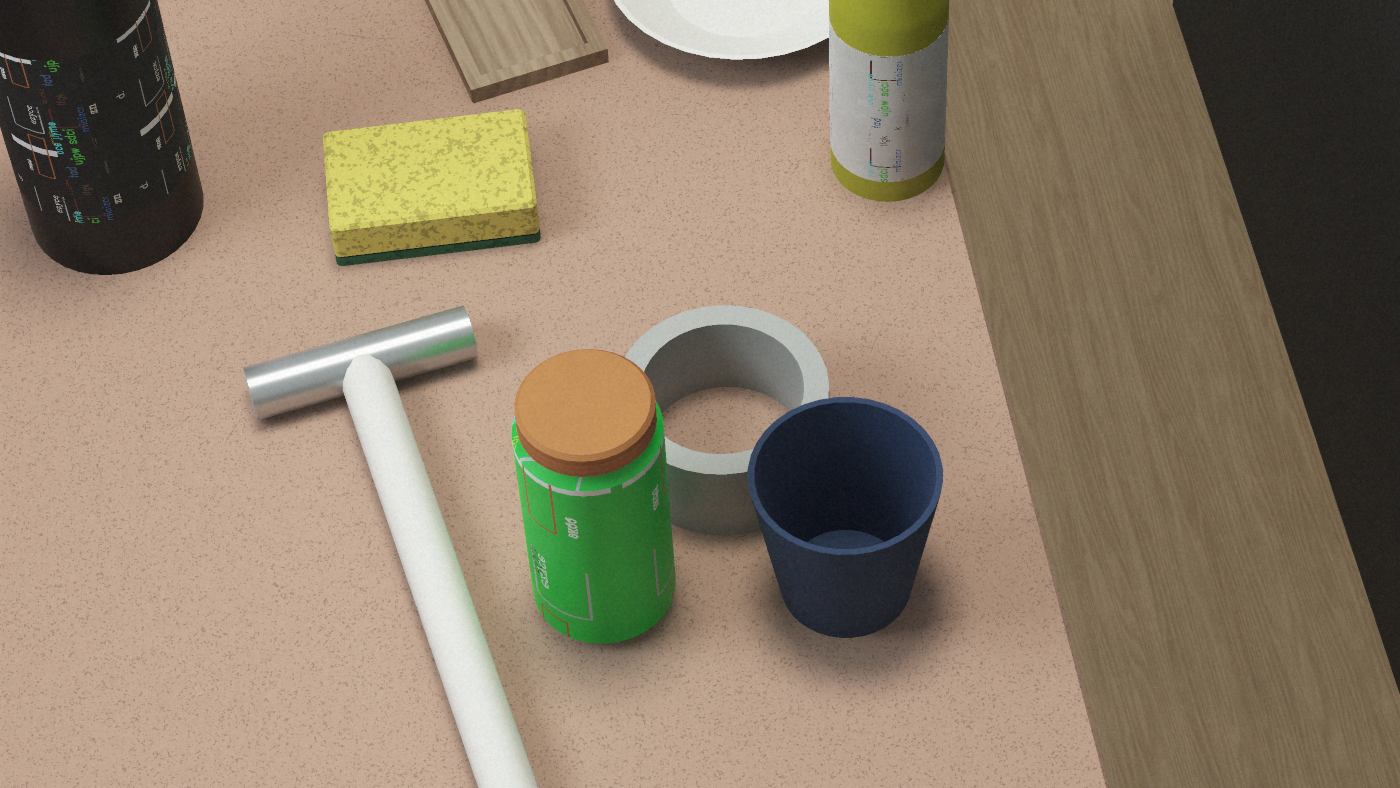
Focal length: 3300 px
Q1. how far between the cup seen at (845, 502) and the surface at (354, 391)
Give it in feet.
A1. around 0.8 ft

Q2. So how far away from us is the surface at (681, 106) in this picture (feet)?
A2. around 5.6 ft

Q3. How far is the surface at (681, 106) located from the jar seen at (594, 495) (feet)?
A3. around 1.2 ft

